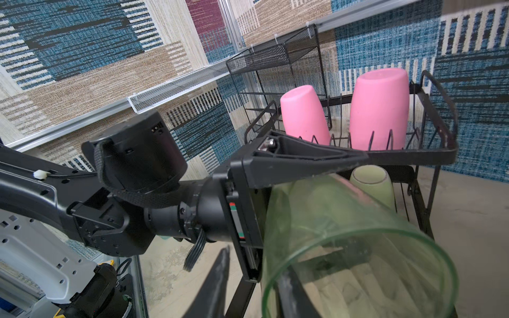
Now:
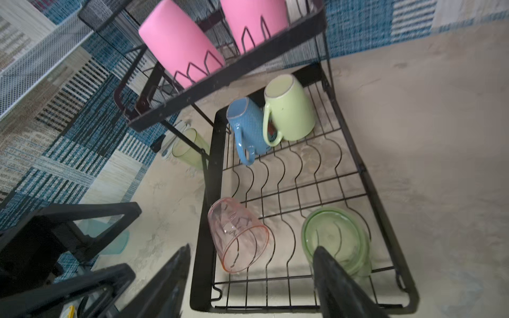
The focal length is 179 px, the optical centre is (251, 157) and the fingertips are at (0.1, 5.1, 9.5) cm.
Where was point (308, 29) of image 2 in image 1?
[435, 158]
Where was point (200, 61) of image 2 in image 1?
[319, 137]
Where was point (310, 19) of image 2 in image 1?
[441, 152]
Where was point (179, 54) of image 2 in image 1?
[303, 125]
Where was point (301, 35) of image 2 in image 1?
[426, 159]
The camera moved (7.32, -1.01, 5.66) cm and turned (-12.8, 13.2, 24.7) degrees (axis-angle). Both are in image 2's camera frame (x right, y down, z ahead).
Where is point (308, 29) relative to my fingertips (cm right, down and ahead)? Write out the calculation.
Match in image 1: (435, 158)
Lens distortion: small
Without the rotation = (435, 158) rotated by (12.8, -13.2, -24.7) degrees = (353, 61)
Disparity in x = 353 − 308 = 45 px
Pixels from centre = 353 − 251 = 102 px
Depth = (focal length × move right − pixels from centre × move ahead) ÷ disparity = (179 × 7.32 − 102 × 5.66) ÷ 45 = (1310.28 − 577.32) ÷ 45 = 732.96 ÷ 45 = 16.3 cm
Right of the camera ≈ 5.2 cm
Down from the camera ≈ -10.9 cm
From the fingertips = (right, down, depth) − fingertips = (5.2, -10.9, 16.3) − (0.1, 5.1, 9.5) = (5.1, -16.0, 6.8) cm
Is that point where the fingertips would close? no
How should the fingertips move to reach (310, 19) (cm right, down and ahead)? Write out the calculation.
Match in image 1: (441, 152)
Lens distortion: small
Without the rotation = (441, 152) rotated by (12.8, -13.2, -24.7) degrees = (356, 53)
Disparity in x = 356 − 310 = 46 px
Pixels from centre = 356 − 251 = 105 px
Depth = (focal length × move right − pixels from centre × move ahead) ÷ disparity = (179 × 7.32 − 105 × 5.66) ÷ 46 = (1310.28 − 594.3) ÷ 46 = 715.98 ÷ 46 = 15.6 cm
Right of the camera ≈ 5.1 cm
Down from the camera ≈ -11.2 cm
From the fingertips = (right, down, depth) − fingertips = (5.1, -11.2, 15.6) − (0.1, 5.1, 9.5) = (5.0, -16.3, 6.1) cm
Is that point where the fingertips would close? no
